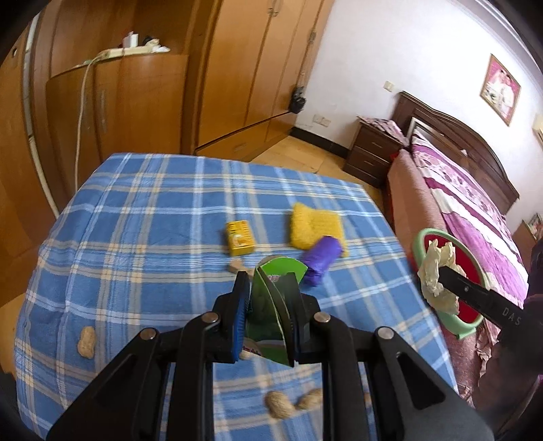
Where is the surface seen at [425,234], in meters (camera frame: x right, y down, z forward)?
(0.314, 0.021, 0.335)

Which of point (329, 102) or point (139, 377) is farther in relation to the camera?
point (329, 102)

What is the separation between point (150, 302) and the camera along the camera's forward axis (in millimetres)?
170

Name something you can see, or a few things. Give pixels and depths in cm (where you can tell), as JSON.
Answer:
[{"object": "blue plaid table", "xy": [136, 221], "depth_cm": 23.2}, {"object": "bed", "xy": [458, 210]}, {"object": "wad", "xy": [438, 275], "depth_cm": 13.9}, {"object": "small yellow box", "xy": [240, 237], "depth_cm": 23.6}, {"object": "bin", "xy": [421, 244], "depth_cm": 30.1}, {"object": "yellow foam net", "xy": [312, 229]}]

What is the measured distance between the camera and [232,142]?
1074mm

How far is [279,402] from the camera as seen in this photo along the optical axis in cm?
12.4

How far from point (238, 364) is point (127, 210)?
9.29 inches

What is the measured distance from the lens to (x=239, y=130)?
3.556 feet

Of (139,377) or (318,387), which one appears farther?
(318,387)

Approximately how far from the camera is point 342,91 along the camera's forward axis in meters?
1.680

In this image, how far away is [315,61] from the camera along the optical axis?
5.089ft

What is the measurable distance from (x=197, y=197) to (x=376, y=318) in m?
0.295

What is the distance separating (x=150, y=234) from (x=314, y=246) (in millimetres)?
201

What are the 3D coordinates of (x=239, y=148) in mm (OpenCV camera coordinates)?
(-178, -455, 1181)

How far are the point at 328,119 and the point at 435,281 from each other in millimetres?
2168

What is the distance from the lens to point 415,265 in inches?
11.35

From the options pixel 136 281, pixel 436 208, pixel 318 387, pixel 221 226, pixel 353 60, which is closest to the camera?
pixel 318 387

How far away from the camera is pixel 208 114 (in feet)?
2.481
